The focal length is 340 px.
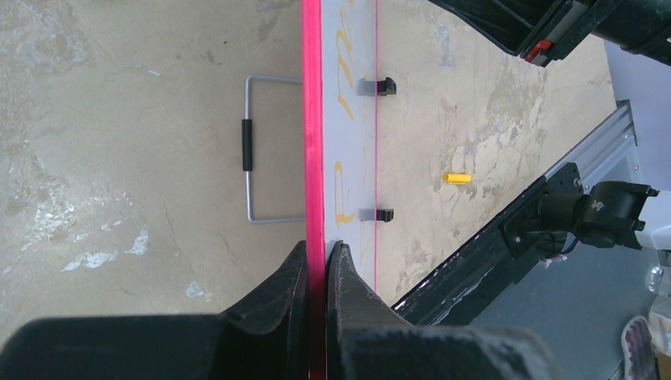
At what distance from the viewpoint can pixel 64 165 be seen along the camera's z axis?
289 mm

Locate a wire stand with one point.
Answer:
[249,146]

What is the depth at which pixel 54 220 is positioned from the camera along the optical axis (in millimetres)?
290

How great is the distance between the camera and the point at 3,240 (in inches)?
10.90

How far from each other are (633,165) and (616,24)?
2.098ft

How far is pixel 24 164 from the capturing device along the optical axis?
0.910 feet

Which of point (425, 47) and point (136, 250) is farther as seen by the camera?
point (425, 47)

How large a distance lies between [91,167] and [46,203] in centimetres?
4.5

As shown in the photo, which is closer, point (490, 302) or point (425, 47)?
point (425, 47)

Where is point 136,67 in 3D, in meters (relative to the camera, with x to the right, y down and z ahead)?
(-0.184, -0.113, 0.303)

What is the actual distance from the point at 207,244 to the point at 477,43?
1.443ft

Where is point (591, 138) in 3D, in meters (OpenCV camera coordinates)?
(0.458, -0.099, 0.615)

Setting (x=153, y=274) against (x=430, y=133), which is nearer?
(x=153, y=274)

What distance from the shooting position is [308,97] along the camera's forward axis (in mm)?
105

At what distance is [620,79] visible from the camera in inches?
24.85

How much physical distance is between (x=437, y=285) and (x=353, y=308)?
1.457ft

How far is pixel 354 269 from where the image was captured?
4.24 inches

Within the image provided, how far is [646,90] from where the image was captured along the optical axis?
0.617 meters
